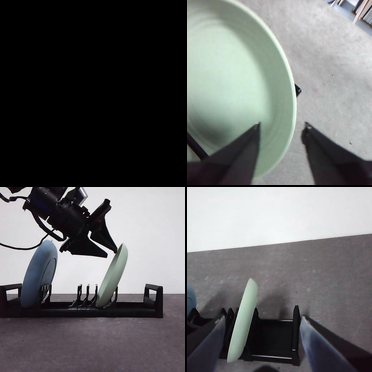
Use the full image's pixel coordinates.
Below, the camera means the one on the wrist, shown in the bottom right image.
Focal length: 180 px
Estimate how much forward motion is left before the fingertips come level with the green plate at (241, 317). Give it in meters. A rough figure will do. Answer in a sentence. The gripper's remaining advance to be level with the green plate at (241, 317) is 0.19 meters.
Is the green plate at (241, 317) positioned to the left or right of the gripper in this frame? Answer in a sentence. Measured against the claw, the green plate at (241, 317) lies left.
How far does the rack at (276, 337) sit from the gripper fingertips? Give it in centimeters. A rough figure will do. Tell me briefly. The rack at (276, 337) sits 3 centimeters from the gripper's fingertips.
